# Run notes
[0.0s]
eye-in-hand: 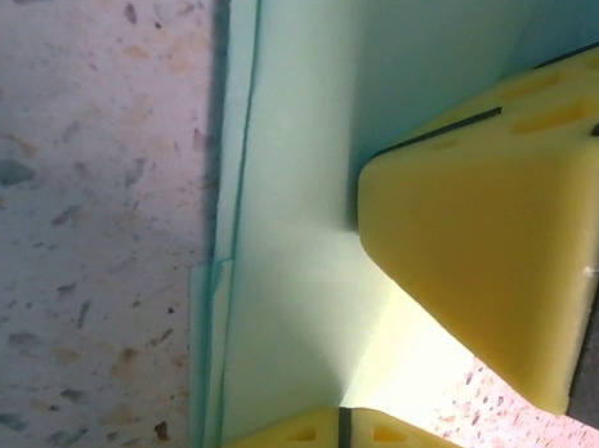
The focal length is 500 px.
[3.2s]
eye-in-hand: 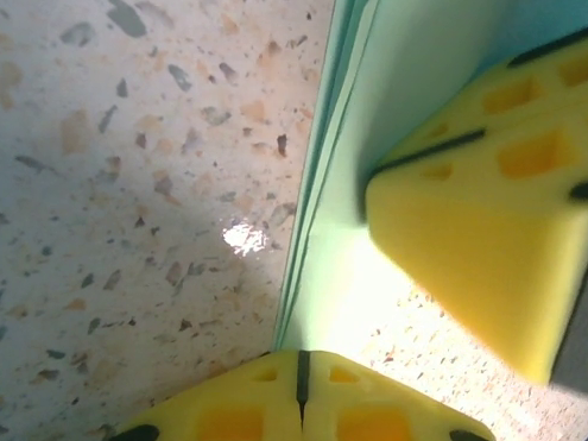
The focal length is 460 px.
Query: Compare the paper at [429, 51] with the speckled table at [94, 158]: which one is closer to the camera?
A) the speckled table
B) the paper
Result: A) the speckled table
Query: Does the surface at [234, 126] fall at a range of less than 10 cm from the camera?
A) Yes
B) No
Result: A) Yes
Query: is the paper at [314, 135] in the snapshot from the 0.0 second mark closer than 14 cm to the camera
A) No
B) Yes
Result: B) Yes
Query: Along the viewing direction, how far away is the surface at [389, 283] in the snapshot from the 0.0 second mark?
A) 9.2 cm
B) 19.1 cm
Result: A) 9.2 cm
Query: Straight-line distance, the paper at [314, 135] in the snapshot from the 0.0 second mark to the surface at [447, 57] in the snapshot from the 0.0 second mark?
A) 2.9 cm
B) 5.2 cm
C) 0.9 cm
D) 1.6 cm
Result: A) 2.9 cm
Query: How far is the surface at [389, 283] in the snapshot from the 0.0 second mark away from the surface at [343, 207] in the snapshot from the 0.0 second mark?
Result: 2.0 cm
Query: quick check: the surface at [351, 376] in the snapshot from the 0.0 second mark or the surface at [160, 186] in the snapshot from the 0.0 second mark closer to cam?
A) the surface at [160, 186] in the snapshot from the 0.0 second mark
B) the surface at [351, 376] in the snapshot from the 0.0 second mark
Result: A) the surface at [160, 186] in the snapshot from the 0.0 second mark
